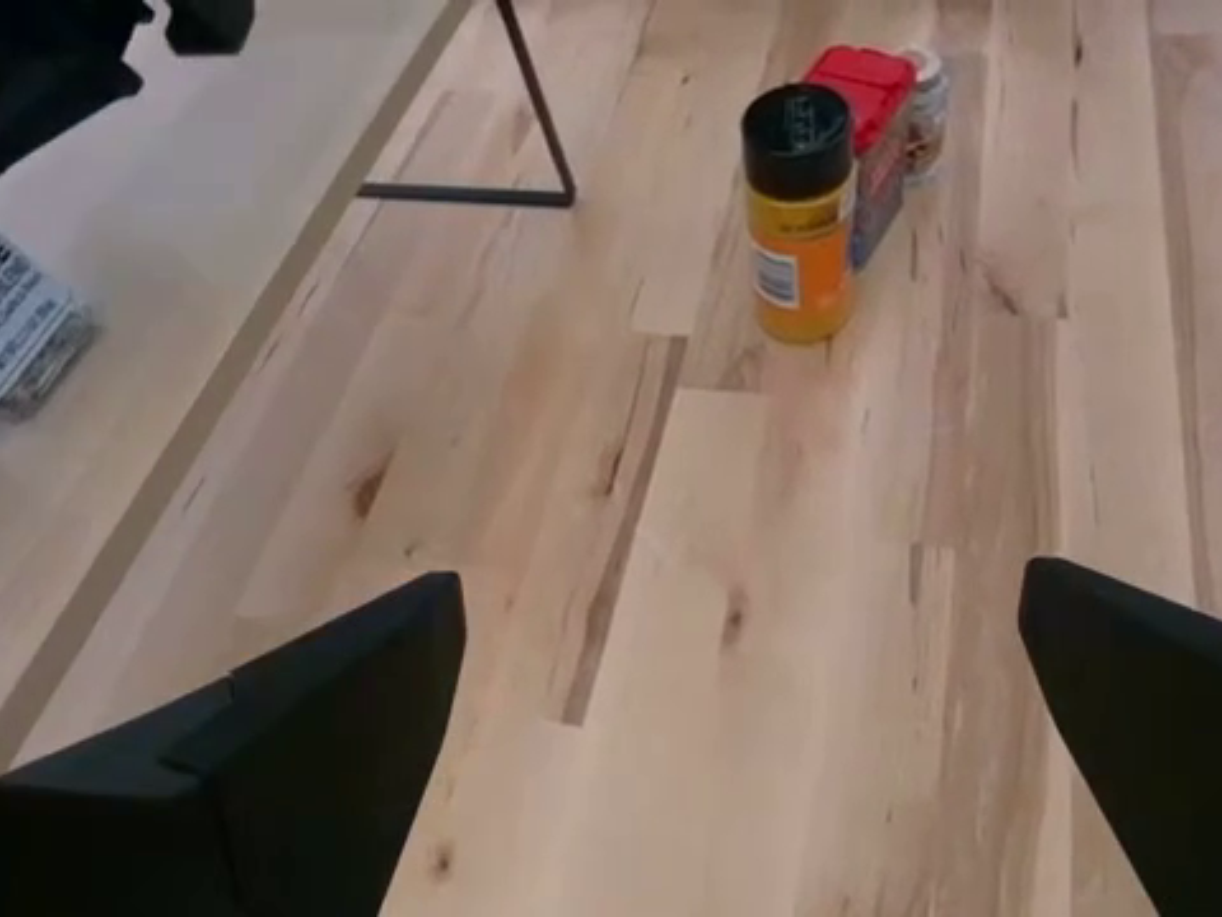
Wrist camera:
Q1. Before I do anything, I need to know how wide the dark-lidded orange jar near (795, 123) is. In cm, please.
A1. 4.2 centimetres

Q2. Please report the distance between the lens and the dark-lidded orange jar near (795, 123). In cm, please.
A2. 32.0 centimetres

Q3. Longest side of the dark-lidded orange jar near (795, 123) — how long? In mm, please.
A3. 114 millimetres

